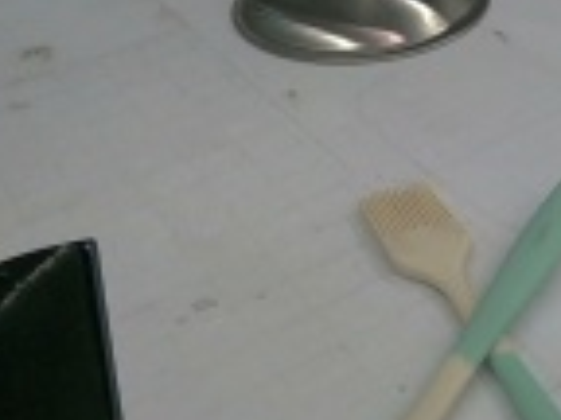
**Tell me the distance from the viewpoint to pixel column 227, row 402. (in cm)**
~27.8 centimeters.

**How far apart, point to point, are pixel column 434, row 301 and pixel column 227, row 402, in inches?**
~3.1 inches.

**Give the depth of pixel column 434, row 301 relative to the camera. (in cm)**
~29.7 centimeters.

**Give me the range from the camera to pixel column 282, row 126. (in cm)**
~40.2 centimeters.

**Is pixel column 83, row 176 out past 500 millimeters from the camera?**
No.

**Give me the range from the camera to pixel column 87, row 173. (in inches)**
~15.6 inches.

